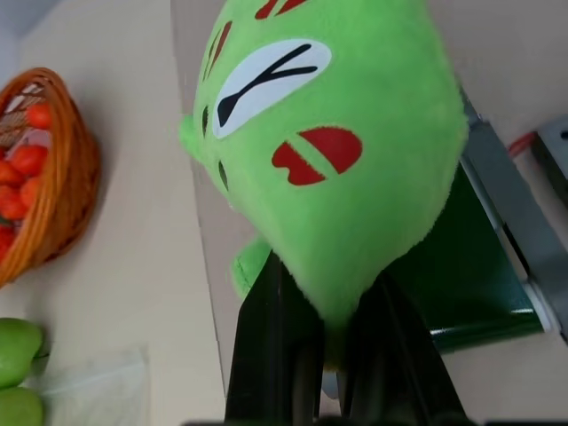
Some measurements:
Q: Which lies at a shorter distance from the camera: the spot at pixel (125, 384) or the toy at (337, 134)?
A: It looks like the toy at (337, 134) is nearer.
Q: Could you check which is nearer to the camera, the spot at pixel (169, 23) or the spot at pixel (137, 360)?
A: It's the spot at pixel (137, 360).
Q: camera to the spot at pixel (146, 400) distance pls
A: Around 29.0 cm.
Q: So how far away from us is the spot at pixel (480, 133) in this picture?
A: 14.6 cm, roughly.
